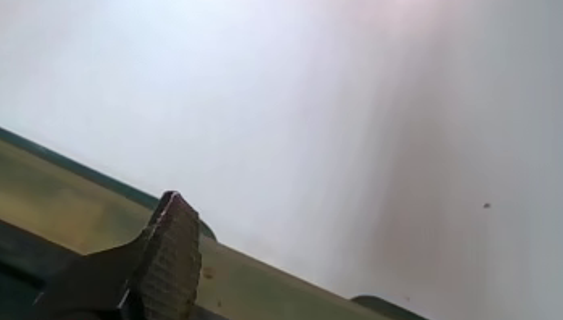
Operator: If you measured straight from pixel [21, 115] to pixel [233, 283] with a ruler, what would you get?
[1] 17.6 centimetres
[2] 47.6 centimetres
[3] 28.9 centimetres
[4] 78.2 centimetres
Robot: 1
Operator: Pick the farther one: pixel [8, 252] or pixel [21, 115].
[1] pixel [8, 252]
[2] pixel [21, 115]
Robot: 2
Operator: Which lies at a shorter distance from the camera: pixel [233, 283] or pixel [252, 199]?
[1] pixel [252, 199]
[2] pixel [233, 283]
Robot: 2
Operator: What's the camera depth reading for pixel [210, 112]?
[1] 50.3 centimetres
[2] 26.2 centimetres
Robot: 1
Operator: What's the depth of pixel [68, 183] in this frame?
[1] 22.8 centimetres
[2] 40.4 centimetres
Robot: 2
